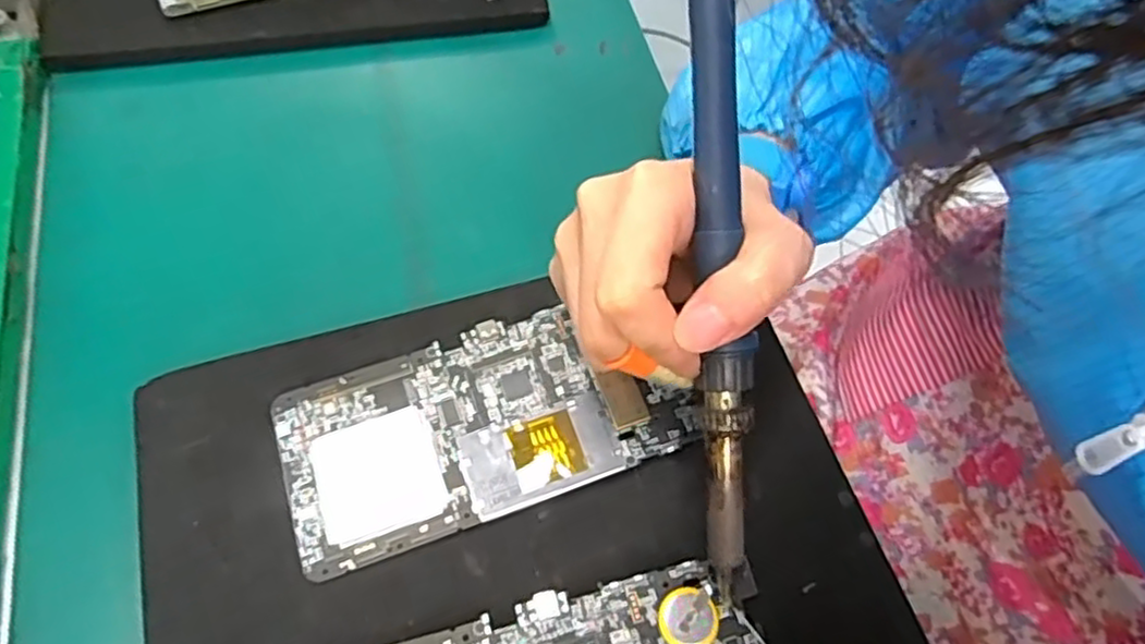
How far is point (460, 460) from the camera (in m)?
0.280
